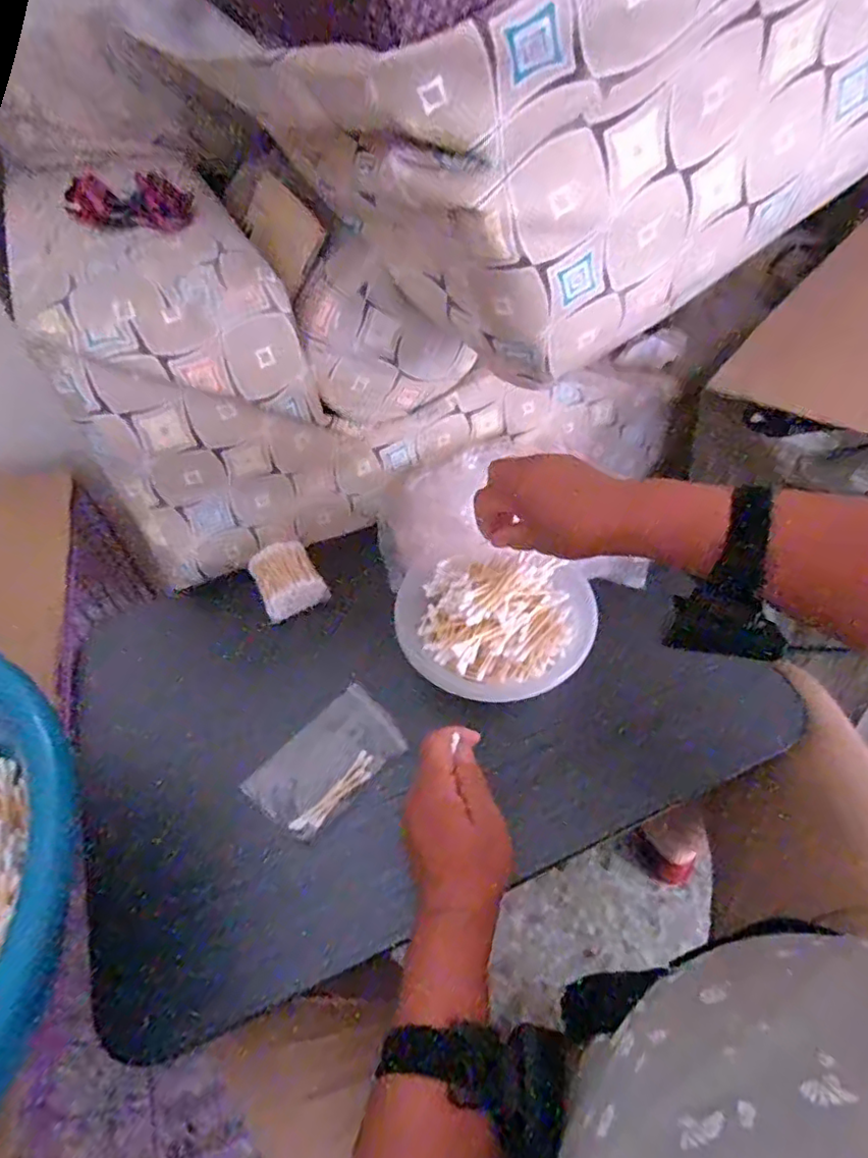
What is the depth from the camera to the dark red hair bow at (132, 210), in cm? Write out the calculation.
Opposite edges: (63, 197), (193, 205)
True span across the view ≈ 10.4 cm
Apparent span = √((193 − 63)² + (205 − 197)²) = 130 px
Focal length ≈ 600 px
Depth = focal length × true span / apparent span = 600 × 10.4 / 130 = 48.0 cm
